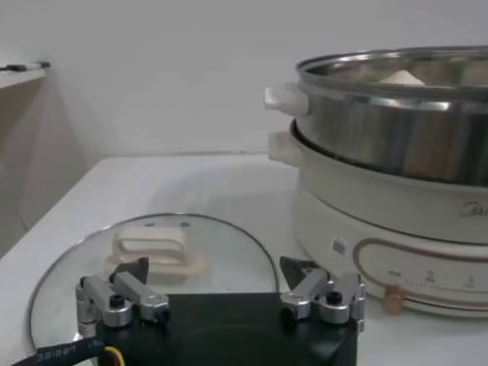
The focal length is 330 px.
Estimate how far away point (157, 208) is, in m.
0.545
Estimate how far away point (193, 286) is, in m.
0.377
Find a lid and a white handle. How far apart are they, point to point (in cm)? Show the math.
Lid: at (213, 259), depth ≈ 41.7 cm
White handle: at (285, 98), depth ≈ 34.5 cm
Offset across the image ≈ 19.9 cm
Depth offset = 41.7 − 34.5 = 7.2 cm
Distance = √(offset across the image² + depth offset²) = √(19.9² + 7.2²) = 21.2 cm
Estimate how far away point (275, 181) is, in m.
0.599
